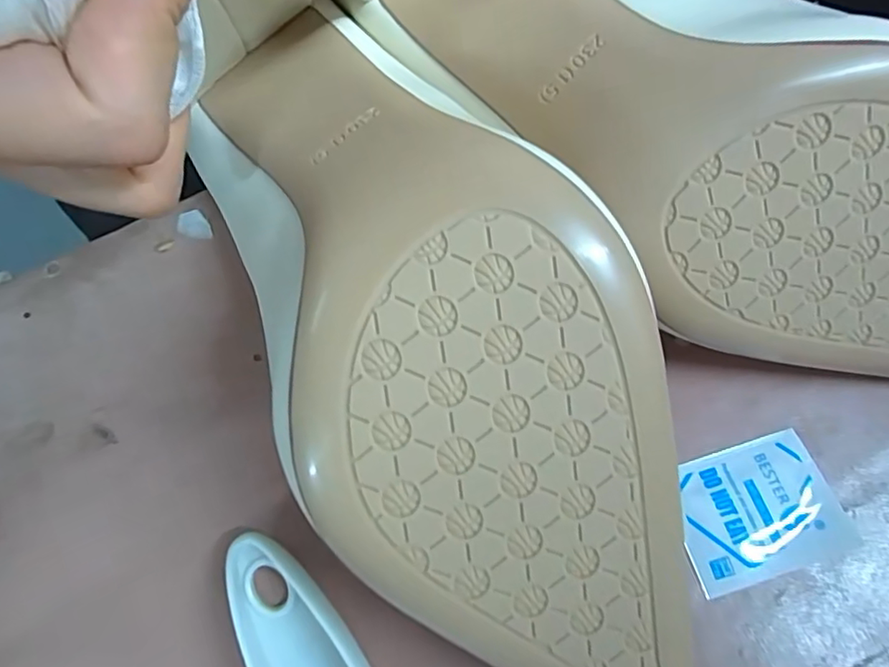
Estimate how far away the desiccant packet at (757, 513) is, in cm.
15.6
